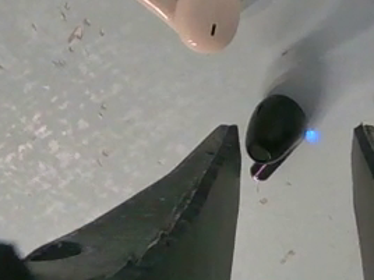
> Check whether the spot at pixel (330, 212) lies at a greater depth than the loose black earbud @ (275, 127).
yes
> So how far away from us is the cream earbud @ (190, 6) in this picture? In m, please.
0.14 m
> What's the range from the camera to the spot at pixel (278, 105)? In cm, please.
16 cm
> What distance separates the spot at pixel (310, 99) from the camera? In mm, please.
159 mm
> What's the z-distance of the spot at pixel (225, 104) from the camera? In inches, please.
7 in
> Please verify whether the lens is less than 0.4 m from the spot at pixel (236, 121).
yes
